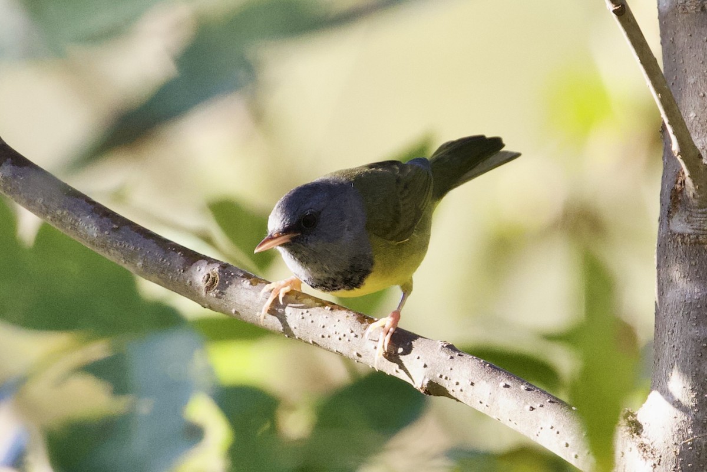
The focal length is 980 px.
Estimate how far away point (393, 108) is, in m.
0.444
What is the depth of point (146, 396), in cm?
29.0
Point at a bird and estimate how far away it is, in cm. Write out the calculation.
Pixel: (370, 223)
Edge pixels: (262, 294), (502, 141)
Size in the image = √((502 − 262)² + (294 − 141)²) = 285 px
True size ≈ 10.2 cm
Distance from the camera = focal length × true size / size in the image = 980 × 10.2 / 285 = 35.1 cm
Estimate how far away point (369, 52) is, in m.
0.448
